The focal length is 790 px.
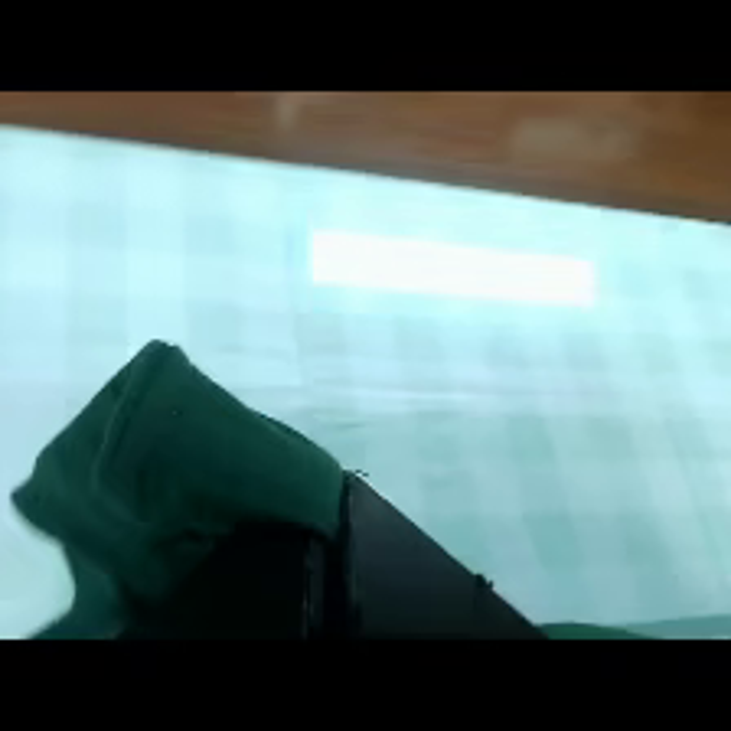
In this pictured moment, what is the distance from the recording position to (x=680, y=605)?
56.7 cm

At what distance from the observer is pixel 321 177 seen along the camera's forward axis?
63.5 centimetres

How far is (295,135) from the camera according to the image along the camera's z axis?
2.050 feet

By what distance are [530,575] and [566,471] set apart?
0.302 ft

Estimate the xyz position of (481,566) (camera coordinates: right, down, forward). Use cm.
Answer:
(9.4, 12.6, 52.5)

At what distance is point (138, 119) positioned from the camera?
58.0 centimetres

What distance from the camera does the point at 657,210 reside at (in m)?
0.769

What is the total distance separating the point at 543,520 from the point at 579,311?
20.1cm

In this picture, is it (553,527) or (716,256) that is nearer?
(553,527)

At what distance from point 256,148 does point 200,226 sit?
9.3 cm

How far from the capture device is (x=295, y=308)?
0.569m

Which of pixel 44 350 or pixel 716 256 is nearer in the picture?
pixel 44 350

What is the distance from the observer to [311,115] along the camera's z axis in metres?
0.620

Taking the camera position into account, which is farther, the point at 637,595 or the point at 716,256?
the point at 716,256

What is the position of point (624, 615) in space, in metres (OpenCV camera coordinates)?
(0.198, 0.165, 0.546)

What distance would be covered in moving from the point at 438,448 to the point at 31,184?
0.337m

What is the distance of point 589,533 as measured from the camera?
0.567m

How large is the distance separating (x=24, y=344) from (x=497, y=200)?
1.367 ft

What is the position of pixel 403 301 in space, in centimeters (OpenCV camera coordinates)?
(4.8, -5.9, 60.6)

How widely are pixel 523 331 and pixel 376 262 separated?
132mm

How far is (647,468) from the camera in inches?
24.23
